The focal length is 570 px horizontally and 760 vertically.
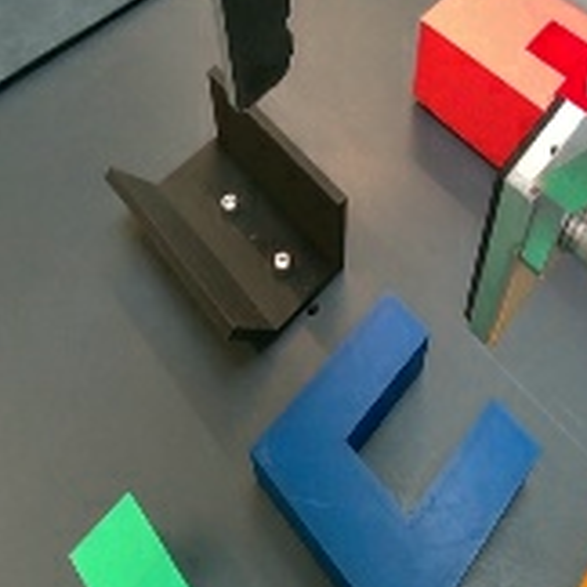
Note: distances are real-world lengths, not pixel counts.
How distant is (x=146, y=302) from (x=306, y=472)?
0.139 meters

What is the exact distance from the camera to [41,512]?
295mm

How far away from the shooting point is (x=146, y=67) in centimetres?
44.5

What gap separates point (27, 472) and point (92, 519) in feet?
0.142

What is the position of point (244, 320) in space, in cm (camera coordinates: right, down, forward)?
(-2.6, 1.1, 30.7)

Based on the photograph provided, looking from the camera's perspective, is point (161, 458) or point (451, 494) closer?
point (451, 494)

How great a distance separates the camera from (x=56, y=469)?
30.5 cm

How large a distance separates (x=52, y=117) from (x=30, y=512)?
0.226 metres

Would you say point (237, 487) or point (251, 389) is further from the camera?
point (251, 389)

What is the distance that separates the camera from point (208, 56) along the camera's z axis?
44.8 cm

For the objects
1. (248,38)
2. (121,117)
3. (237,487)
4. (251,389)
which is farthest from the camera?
(121,117)

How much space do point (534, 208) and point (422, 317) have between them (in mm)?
229

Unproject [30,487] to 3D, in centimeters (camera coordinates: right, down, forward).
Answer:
(-13.6, 7.6, 30.2)

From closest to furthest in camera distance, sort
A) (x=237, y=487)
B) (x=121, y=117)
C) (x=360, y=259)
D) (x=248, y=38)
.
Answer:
1. (x=248, y=38)
2. (x=237, y=487)
3. (x=360, y=259)
4. (x=121, y=117)

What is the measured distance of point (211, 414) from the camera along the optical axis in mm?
314

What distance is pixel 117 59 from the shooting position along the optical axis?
1.477 ft

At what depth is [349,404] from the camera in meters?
0.279

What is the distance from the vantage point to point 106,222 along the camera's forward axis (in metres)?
0.378

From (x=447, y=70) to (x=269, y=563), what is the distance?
0.855 feet

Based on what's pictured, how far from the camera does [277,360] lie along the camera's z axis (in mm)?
326

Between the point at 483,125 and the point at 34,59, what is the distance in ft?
1.101

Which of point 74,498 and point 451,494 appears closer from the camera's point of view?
point 451,494

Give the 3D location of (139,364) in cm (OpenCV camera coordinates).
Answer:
(-8.8, 3.1, 33.1)
